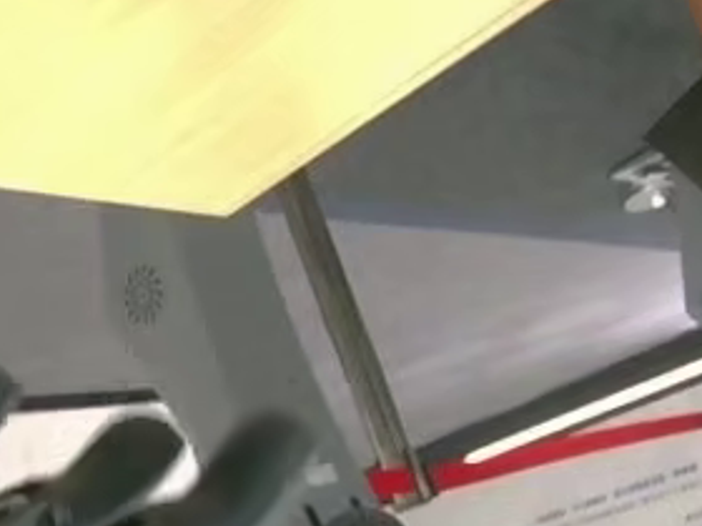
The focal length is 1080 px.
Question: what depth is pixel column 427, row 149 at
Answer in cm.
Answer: 295

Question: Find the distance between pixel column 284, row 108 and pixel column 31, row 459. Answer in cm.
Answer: 301

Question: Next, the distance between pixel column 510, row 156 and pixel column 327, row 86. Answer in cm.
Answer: 259

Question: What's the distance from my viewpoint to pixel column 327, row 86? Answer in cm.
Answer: 69

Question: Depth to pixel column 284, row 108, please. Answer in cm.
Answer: 70

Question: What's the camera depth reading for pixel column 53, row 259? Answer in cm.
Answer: 264

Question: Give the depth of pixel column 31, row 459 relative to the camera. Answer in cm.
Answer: 343

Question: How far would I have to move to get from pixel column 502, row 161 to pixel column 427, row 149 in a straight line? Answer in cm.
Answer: 37

